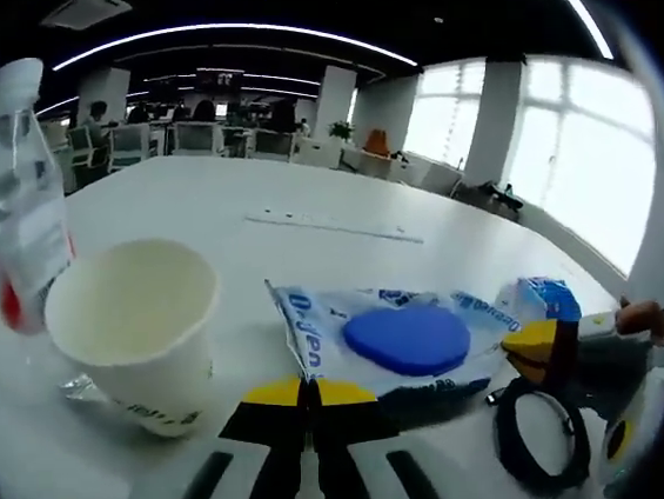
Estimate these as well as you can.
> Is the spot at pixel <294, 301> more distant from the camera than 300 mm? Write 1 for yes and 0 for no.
0
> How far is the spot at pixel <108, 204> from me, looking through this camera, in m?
About 0.311 m.
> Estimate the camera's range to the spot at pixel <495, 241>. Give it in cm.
About 61.2 cm.
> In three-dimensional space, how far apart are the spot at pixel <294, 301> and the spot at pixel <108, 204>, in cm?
About 42.4 cm.
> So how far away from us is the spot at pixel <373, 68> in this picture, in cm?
About 455.3 cm.
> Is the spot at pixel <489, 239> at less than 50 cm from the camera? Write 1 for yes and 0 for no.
0
